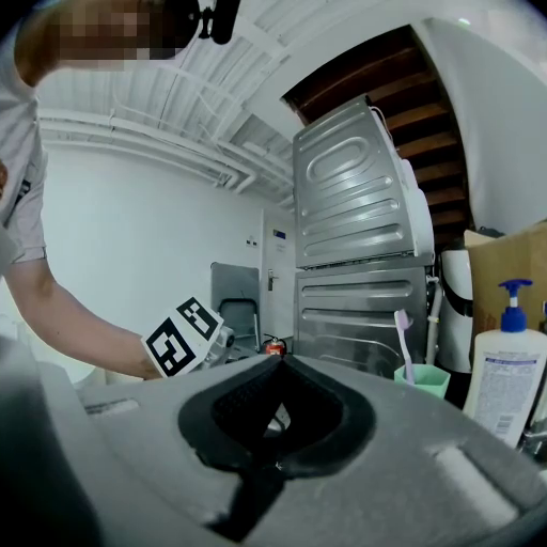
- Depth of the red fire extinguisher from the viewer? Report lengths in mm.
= 1023
